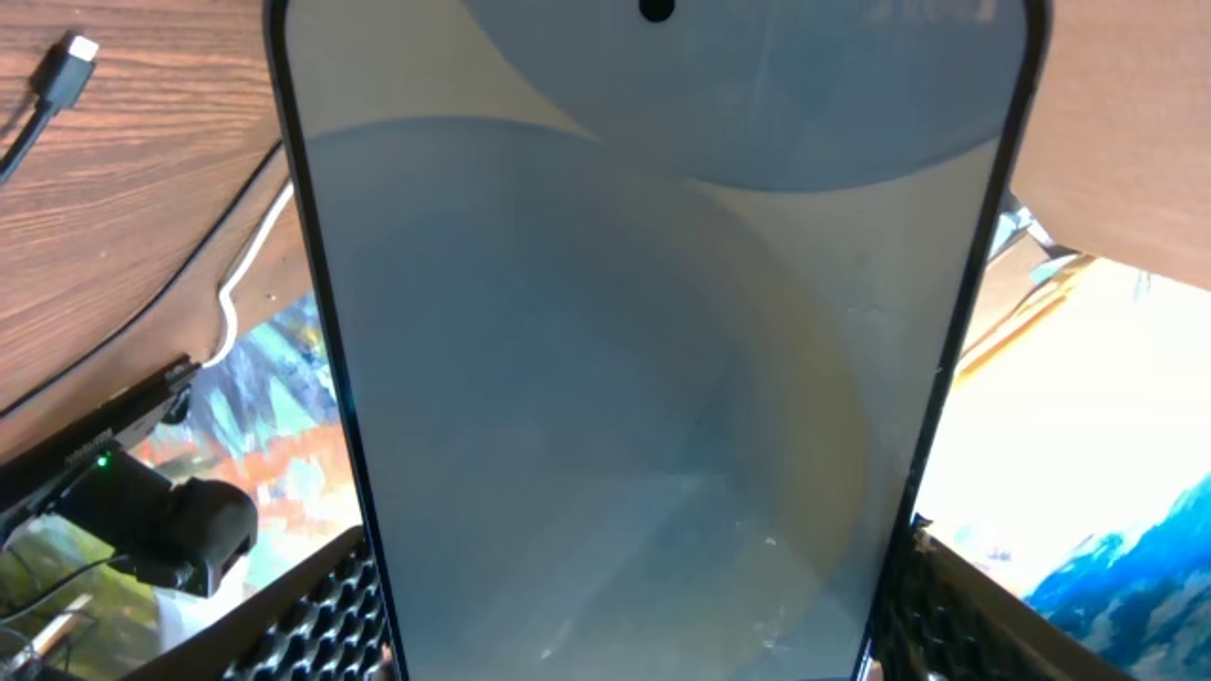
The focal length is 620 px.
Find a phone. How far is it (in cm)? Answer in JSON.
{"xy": [649, 197], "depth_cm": 6.5}
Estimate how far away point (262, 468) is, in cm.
113.2
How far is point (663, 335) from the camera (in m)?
0.071
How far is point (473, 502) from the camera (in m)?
0.082
